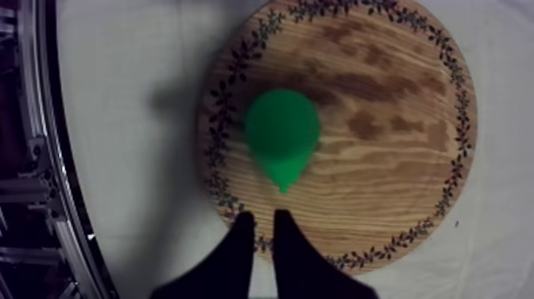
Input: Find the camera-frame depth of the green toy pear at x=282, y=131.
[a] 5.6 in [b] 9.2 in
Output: [b]
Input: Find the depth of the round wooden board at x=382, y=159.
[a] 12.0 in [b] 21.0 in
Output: [a]
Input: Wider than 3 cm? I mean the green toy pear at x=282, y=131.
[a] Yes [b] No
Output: [a]
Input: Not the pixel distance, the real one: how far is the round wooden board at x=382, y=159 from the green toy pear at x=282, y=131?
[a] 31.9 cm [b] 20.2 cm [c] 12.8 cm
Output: [c]
